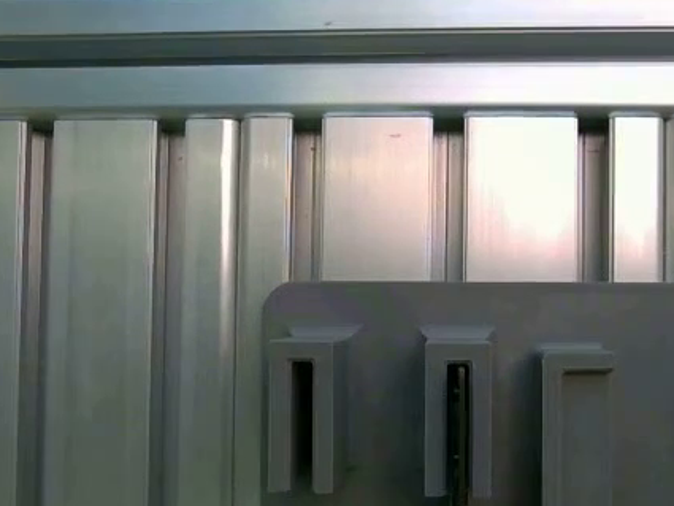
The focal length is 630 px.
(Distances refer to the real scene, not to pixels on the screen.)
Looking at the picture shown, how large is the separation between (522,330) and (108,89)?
134 mm

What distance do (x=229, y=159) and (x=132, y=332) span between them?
0.183 feet

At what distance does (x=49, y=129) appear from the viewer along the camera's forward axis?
193 mm

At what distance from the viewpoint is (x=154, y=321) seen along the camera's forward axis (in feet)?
0.597

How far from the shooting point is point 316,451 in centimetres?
14.3

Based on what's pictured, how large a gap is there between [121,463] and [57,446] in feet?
0.063

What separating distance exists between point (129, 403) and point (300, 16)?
0.118m

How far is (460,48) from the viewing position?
0.175 m

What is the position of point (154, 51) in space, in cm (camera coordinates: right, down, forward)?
(-5.1, -5.7, 18.8)

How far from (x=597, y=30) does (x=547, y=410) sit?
0.336ft

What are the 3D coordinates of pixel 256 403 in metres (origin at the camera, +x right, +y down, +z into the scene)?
(-0.022, 0.042, 0.175)

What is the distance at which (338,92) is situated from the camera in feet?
0.583

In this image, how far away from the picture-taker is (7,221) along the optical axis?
190 millimetres

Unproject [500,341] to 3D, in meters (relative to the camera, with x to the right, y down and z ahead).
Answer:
(0.043, 0.023, 0.160)

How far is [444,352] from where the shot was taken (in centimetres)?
14.6

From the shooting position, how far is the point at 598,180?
0.558 feet

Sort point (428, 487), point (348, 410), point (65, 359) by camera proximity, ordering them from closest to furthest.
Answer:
point (428, 487), point (348, 410), point (65, 359)

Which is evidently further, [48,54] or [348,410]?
[48,54]

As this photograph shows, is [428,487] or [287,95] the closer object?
[428,487]

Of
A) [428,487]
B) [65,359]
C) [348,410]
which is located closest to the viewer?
[428,487]

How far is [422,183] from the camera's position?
17.3cm

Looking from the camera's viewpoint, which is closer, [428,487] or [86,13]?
[428,487]

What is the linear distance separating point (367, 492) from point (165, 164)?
10.7 cm
